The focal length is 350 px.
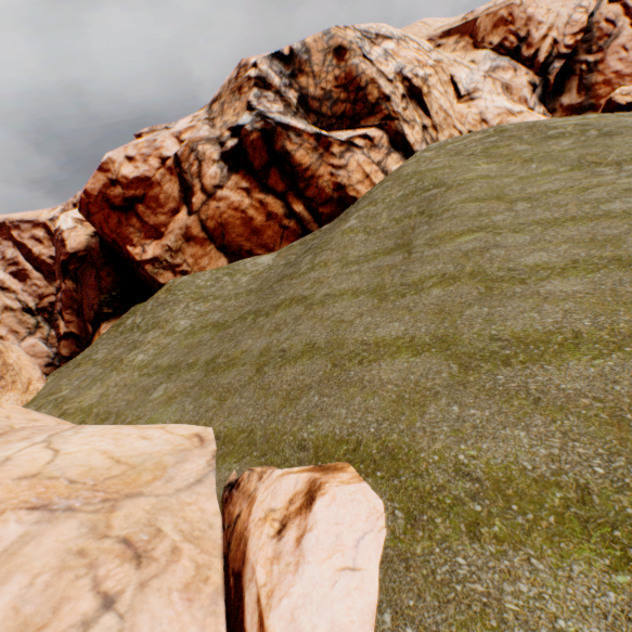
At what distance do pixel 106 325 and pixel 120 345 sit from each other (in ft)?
33.9

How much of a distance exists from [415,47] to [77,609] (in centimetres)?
3773

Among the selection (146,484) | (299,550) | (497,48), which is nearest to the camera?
(299,550)

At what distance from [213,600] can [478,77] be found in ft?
147

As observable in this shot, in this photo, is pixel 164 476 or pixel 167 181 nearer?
pixel 164 476

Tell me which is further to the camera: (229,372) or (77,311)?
(77,311)

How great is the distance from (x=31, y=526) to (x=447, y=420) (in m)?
6.73

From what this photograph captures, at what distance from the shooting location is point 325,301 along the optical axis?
484 inches

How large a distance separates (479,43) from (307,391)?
46738 millimetres

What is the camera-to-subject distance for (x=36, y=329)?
45.4 metres

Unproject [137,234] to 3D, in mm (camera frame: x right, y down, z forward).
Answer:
(-14340, -6486, 28025)

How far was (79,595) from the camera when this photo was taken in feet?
14.5

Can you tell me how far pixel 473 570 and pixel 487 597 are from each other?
26cm

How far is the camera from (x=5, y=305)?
4586cm

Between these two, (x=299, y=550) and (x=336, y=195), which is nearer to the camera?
(x=299, y=550)

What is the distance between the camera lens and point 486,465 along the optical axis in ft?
15.0

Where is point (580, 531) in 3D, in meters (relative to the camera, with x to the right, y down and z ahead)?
(2.78, 2.27, 3.58)

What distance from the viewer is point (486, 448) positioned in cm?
479

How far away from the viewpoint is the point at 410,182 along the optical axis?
20.0 m

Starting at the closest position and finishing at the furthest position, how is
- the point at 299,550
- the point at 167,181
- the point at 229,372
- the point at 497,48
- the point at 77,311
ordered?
the point at 299,550, the point at 229,372, the point at 167,181, the point at 77,311, the point at 497,48

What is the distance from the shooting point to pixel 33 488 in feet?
20.2

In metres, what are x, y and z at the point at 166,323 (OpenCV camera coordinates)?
(-9.16, 0.49, 21.27)

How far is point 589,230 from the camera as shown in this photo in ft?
30.2
